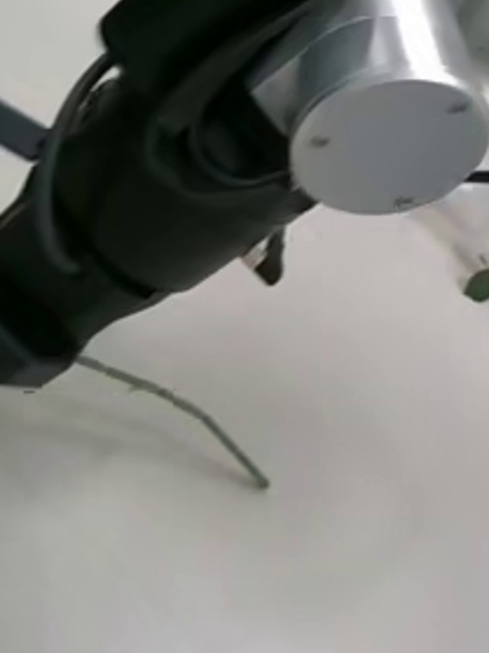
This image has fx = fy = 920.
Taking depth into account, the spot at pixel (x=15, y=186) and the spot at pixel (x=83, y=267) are 227 millimetres apart.
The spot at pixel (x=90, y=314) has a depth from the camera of 382 millimetres.
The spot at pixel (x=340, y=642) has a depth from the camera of 533 millimetres.
